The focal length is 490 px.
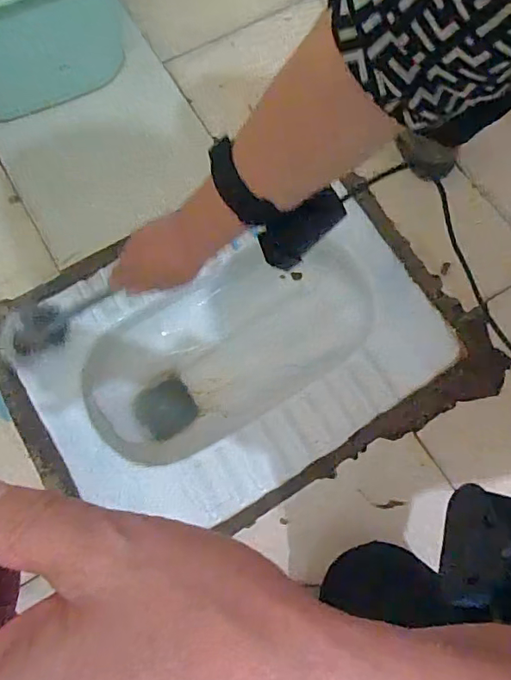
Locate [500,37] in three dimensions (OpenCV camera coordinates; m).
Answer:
(0.103, -0.127, 0.209)

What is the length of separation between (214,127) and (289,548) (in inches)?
24.56

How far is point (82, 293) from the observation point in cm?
71.4

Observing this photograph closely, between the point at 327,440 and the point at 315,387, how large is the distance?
72 millimetres

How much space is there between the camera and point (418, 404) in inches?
26.04

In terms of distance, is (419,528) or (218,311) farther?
(218,311)

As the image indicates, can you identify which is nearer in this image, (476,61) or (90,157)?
(476,61)

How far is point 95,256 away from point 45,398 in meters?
0.218

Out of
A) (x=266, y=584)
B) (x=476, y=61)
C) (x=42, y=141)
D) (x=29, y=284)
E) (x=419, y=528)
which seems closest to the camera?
(x=266, y=584)

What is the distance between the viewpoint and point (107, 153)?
791mm

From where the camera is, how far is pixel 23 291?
0.700 metres

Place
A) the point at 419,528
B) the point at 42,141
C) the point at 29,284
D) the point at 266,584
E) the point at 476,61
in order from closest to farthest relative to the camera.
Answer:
the point at 266,584 < the point at 476,61 < the point at 419,528 < the point at 29,284 < the point at 42,141

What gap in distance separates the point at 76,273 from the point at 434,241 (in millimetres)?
522

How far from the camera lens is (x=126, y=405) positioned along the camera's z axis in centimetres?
79.5

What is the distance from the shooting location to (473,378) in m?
0.667

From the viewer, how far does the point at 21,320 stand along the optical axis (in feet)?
2.148

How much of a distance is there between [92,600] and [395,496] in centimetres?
57.8

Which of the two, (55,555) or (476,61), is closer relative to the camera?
(55,555)

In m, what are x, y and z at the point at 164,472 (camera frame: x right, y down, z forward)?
(-0.118, 0.173, 0.638)

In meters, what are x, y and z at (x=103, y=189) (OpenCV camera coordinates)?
(-0.236, -0.234, 0.771)

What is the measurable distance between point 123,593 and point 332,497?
1.824 ft

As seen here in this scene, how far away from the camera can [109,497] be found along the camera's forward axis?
61.8 cm

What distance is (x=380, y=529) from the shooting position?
61.0cm
